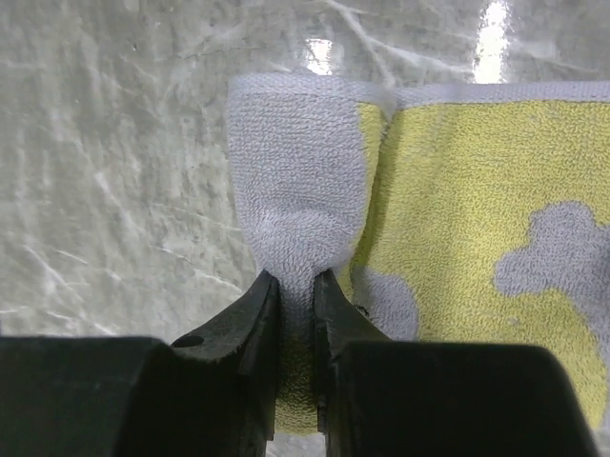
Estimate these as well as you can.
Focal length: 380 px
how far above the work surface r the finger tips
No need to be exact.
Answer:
0.02m
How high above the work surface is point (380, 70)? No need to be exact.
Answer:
0.00m
